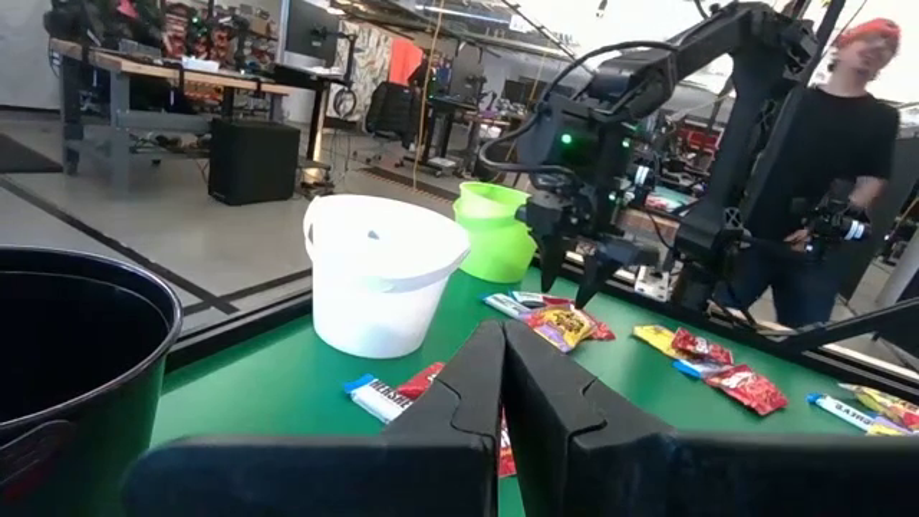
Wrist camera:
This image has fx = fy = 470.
Operator: gripper needs to avoid the white bucket located at (384,243) — move left or right?
Robot: right
Operator: what's the camera-frame offset from the white bucket located at (384,243) to the black bucket located at (91,313) (left/right, up/down, forward/back)? I need it in centimetres.
Robot: left: 11.3cm / down: 4.8cm / back: 26.1cm
